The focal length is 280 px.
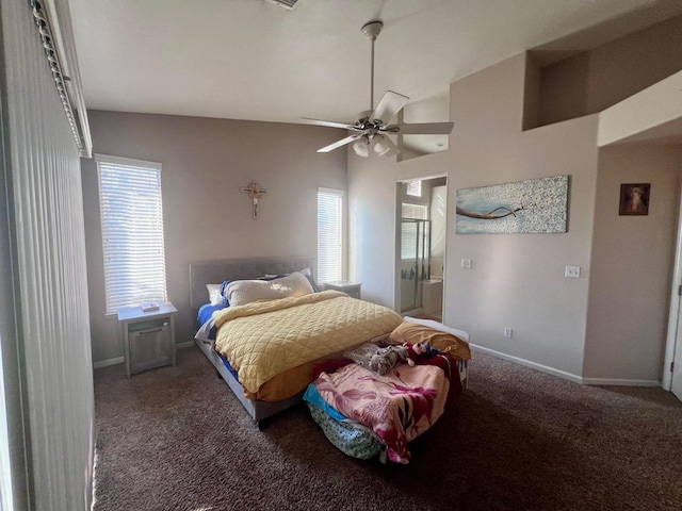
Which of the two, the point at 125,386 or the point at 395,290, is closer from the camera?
the point at 125,386

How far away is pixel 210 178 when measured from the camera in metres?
3.67

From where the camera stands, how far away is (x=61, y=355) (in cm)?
100

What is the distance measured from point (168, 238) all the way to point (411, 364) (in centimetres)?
310

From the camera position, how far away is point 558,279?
2879 mm

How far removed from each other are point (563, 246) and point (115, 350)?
492 centimetres

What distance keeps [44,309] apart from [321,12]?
239 cm

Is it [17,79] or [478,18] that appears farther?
[478,18]

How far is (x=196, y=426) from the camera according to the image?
2.18 meters

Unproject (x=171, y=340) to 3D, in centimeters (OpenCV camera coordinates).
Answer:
(-186, 93, 309)

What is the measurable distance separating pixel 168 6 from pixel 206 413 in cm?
297

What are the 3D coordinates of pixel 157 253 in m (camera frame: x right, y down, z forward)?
(-2.20, -0.02, 3.37)

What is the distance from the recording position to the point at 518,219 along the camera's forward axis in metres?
3.08

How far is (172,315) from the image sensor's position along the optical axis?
306cm

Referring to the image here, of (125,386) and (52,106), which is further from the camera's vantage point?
(125,386)

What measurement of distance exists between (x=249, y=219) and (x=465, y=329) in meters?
3.28

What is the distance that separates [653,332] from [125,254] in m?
5.47

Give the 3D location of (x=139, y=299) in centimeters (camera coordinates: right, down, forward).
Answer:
(-235, 52, 329)

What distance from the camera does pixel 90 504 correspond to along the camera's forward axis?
1.53 metres

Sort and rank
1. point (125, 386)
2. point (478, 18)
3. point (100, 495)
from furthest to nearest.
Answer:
point (125, 386) > point (478, 18) > point (100, 495)

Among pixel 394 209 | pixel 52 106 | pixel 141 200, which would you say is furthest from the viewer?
pixel 394 209

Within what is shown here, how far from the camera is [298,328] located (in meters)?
2.44

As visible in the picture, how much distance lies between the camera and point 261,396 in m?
2.04
